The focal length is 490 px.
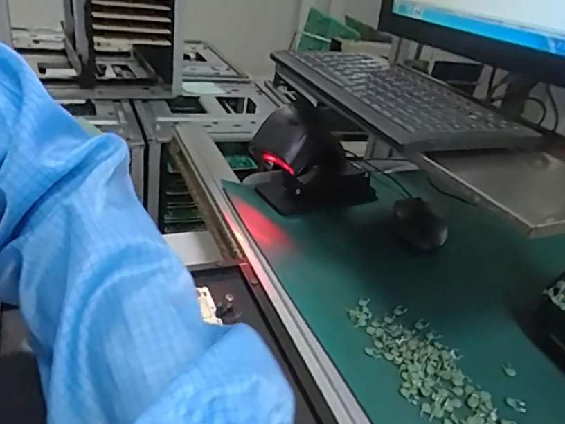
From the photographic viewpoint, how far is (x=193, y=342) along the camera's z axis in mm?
238

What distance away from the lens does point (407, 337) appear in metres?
0.448

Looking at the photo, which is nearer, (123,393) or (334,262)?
(123,393)

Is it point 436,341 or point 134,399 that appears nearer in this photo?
point 134,399

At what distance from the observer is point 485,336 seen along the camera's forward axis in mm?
471

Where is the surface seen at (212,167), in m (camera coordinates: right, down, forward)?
(-0.097, -0.062, 0.687)

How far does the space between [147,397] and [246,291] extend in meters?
0.267

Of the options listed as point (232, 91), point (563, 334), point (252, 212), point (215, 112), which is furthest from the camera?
point (232, 91)

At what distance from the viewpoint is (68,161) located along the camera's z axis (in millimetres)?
287

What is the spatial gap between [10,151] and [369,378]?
0.310m

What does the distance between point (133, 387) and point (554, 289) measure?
1.243 ft

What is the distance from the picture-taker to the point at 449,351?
43.6 centimetres

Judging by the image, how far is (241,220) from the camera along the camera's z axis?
580 mm

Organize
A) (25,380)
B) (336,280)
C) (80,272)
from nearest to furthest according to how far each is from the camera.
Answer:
(80,272)
(25,380)
(336,280)

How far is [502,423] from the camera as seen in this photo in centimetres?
38.2

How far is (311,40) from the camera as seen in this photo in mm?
1047

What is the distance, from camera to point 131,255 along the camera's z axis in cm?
26.3

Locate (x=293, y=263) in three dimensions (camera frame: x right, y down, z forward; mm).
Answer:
(11, 55, 524)

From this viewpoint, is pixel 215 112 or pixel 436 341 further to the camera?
pixel 215 112

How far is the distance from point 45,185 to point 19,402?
0.555 ft

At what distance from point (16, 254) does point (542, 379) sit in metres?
0.414

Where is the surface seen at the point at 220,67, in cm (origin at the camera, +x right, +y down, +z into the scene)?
(-16.6, -38.6, 131.7)

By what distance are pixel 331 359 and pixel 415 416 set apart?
0.078 metres
